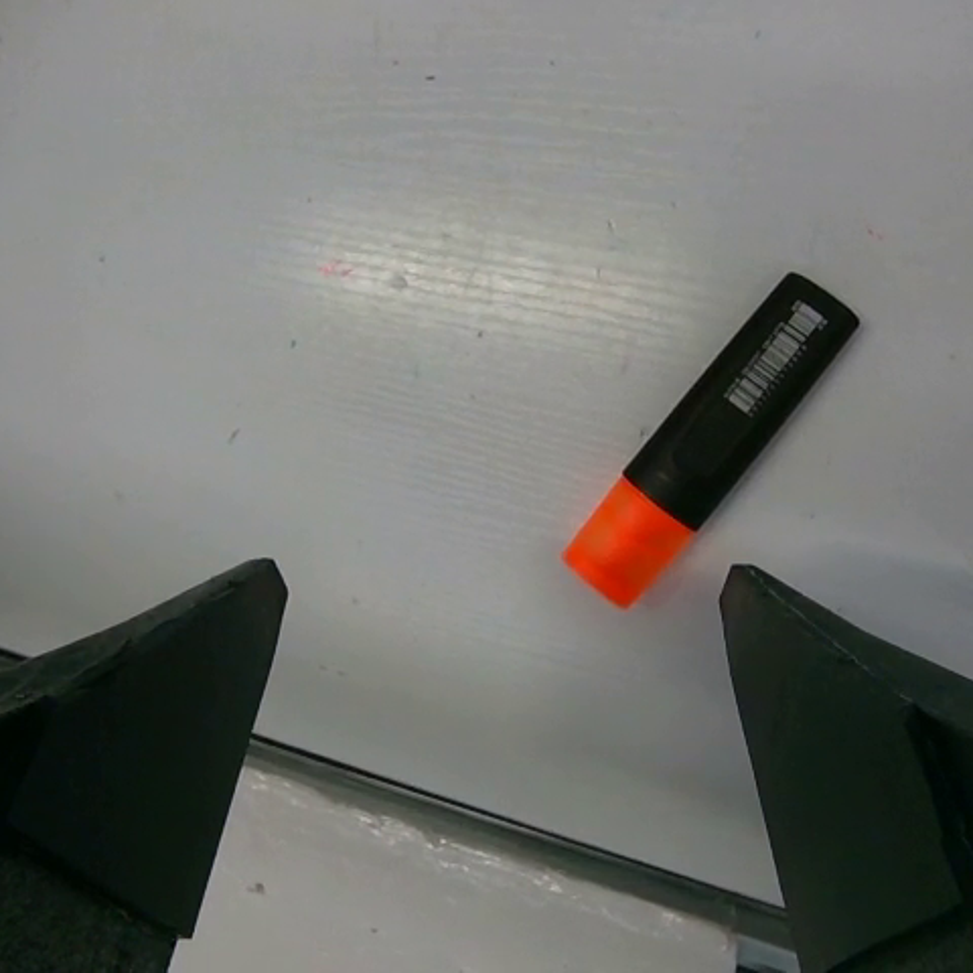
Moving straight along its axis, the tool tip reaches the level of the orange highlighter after 3.0 inches.
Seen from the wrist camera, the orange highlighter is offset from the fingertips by 2.6 inches right.
